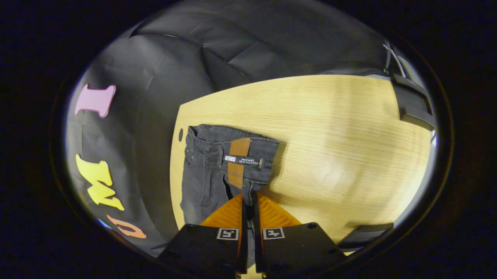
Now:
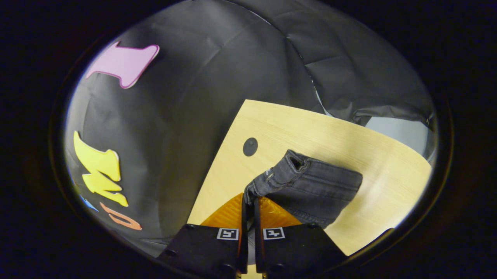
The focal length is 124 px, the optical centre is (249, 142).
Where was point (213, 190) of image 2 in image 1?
[173, 177]
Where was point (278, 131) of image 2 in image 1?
[190, 118]
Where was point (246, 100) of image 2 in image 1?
[181, 105]
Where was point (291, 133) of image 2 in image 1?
[194, 116]
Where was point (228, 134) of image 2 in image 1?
[174, 133]
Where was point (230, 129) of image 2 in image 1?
[174, 129]
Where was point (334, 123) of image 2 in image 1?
[209, 99]
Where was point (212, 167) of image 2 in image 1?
[170, 161]
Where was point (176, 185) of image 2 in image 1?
[150, 181]
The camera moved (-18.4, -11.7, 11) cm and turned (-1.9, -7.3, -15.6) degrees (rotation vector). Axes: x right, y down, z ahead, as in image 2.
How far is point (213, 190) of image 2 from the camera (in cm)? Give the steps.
Match in image 1: (173, 177)
Lens distortion: too large to triangulate
Depth ≈ 39.9 cm
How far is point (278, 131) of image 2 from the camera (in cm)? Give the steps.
Match in image 1: (190, 118)
Lens distortion: too large to triangulate
Depth ≈ 28.5 cm
